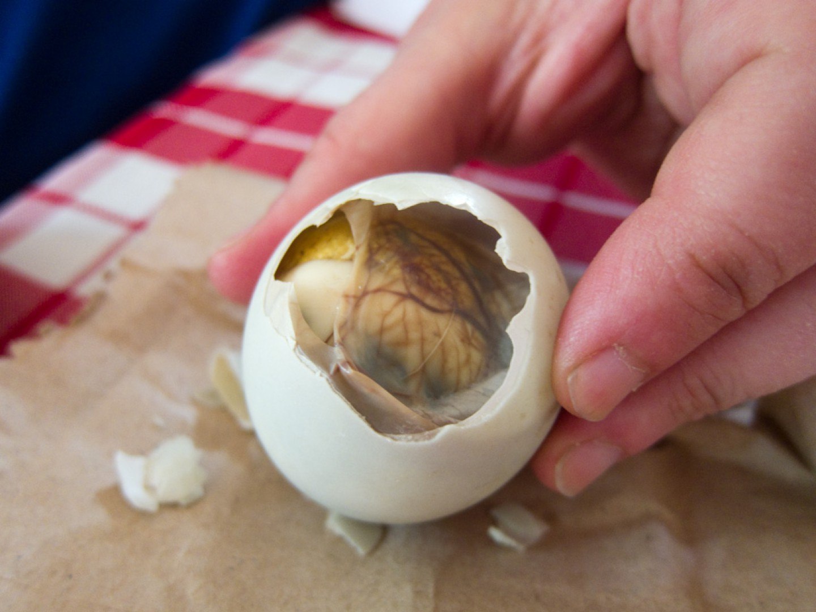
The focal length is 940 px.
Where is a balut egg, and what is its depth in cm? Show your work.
Pixel: (403, 347)
Opposite edges: (347, 515), (464, 180)
Apparent size = sqrt((464 - 347)**2 + (515 - 180)**2) = 355 px
True size ~ 5.0 cm
Distance from the camera = focal length * true size / apparent size = 940 * 5.0 / 355 = 13.2 cm
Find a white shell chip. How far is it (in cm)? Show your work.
Pixel: (161, 475)
Opposite edges: (119, 483), (202, 467)
Apparent size = sqrt((202 - 119)**2 + (483 - 467)**2) = 85 px
True size ~ 1.4 cm
Distance from the camera = focal length * true size / apparent size = 940 * 1.4 / 85 = 15.5 cm
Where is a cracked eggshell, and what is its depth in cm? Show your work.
Pixel: (409, 459)
Opposite edges: (298, 489), (543, 241)
Apparent size = sqrt((543 - 298)**2 + (489 - 241)**2) = 349 px
True size ~ 4.8 cm
Distance from the camera = focal length * true size / apparent size = 940 * 4.8 / 349 = 12.9 cm
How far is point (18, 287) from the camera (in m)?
0.19
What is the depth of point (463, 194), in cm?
13.4
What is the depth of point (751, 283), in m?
0.12
